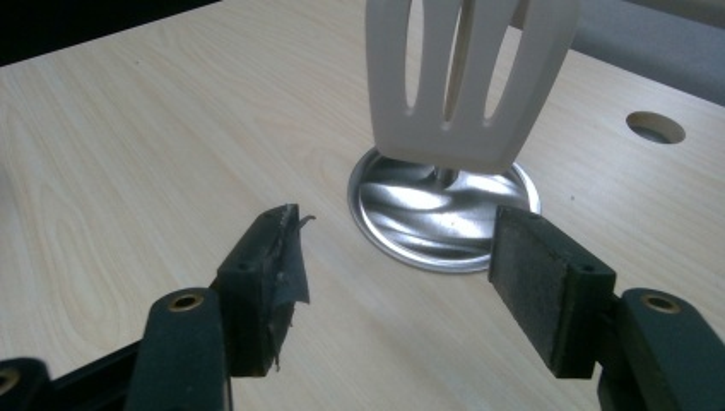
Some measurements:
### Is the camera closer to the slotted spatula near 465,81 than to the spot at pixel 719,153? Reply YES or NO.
YES

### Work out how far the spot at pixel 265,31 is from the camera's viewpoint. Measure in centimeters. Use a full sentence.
The spot at pixel 265,31 is at a depth of 47.5 centimeters.

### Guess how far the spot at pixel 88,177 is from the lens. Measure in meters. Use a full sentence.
The camera is separated from the spot at pixel 88,177 by 0.311 meters.

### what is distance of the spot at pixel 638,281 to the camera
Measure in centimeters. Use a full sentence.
The distance from the camera to the spot at pixel 638,281 is 24.5 centimeters.

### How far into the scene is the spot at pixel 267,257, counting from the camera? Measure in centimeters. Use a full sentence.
From the lens, the spot at pixel 267,257 is about 7.5 centimeters away.

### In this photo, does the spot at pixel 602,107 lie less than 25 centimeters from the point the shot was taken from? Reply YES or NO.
NO

